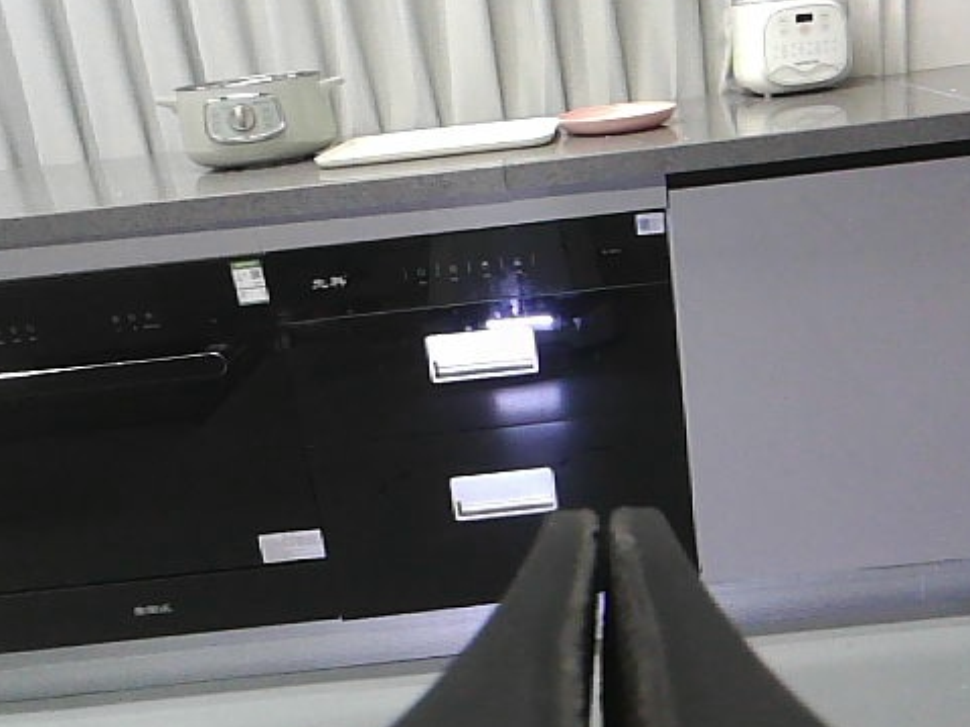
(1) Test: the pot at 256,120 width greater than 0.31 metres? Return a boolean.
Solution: False
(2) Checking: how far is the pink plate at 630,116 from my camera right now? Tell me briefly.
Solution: About 1.6 metres from the camera.
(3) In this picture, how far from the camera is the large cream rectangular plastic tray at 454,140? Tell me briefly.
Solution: Estimated at 1.7 metres.
